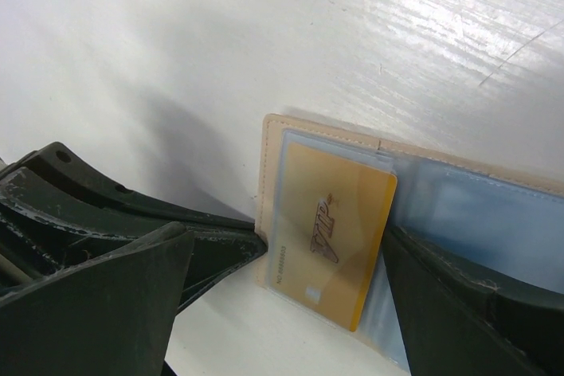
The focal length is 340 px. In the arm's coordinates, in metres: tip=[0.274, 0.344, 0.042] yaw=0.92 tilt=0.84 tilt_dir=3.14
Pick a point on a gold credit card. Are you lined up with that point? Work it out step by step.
Gold credit card: at (330, 236)
Where the gripper would land if lowered vertically: (311, 218)
Error right in the picture ~ 0.011 m
Error up in the picture ~ -0.007 m
Picture right, in the arm's axes = (cos(yaw), sin(yaw)) = (cos(0.92), sin(0.92)) = (0.606, 0.796)
Picture up, in the arm's axes = (-sin(yaw), cos(yaw)) = (-0.796, 0.606)
Move = error right * picture right + error up * picture up = 0.011 * (0.606, 0.796) + (-0.007) * (-0.796, 0.606) = (0.012, 0.005) m
New position = tip + move = (0.274, 0.344) + (0.012, 0.005) = (0.286, 0.349) m
Length of the move = sqrt(0.012**2 + 0.005**2) = 0.013 m
Lined up (within 0.02 m)? 0.013 < 0.02, so yes
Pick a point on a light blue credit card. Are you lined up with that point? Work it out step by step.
Light blue credit card: at (514, 231)
Where the gripper would land if lowered vertically: (311, 218)
Error right in the picture ~ 0.083 m
Error up in the picture ~ 0.008 m, ignoring height (the point only appears below the landing spot because of the viewpoint)
Picture right, in the arm's axes = (cos(yaw), sin(yaw)) = (cos(0.92), sin(0.92)) = (0.606, 0.796)
Picture up, in the arm's axes = (-sin(yaw), cos(yaw)) = (-0.796, 0.606)
Move = error right * picture right + error up * picture up = 0.083 * (0.606, 0.796) + 0.008 * (-0.796, 0.606) = (0.044, 0.071) m
New position = tip + move = (0.274, 0.344) + (0.044, 0.071) = (0.318, 0.415) m
Length of the move = sqrt(0.044**2 + 0.071**2) = 0.084 m
Lined up (within 0.02 m)? 0.084 >= 0.02, so no
